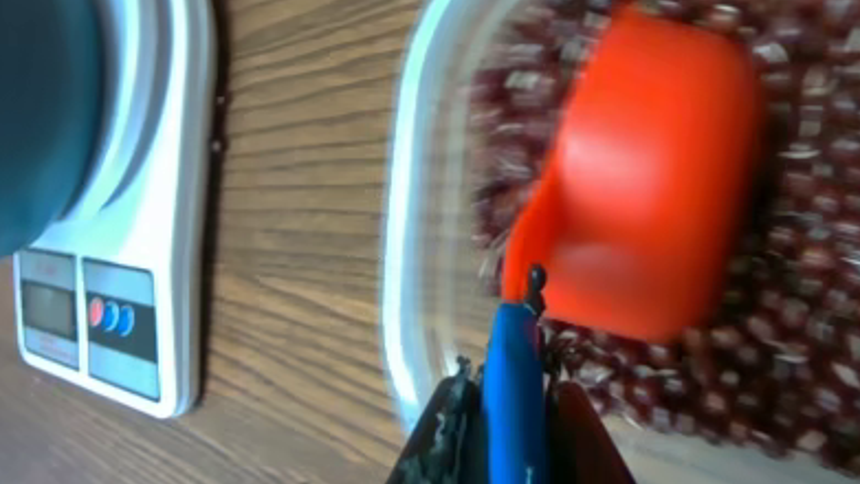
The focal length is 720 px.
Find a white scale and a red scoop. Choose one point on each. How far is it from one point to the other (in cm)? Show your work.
White scale: at (108, 271), depth ~ 31.0 cm
Red scoop: at (625, 223), depth ~ 12.5 cm
Offset across the image ~ 20.6 cm
Depth offset = 31.0 - 12.5 = 18.5 cm
Distance = sqrt(offset across the image**2 + depth offset**2) = sqrt(20.6**2 + 18.5**2) = 27.7 cm
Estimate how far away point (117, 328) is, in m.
0.308
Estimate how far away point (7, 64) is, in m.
0.244
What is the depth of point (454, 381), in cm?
8.9
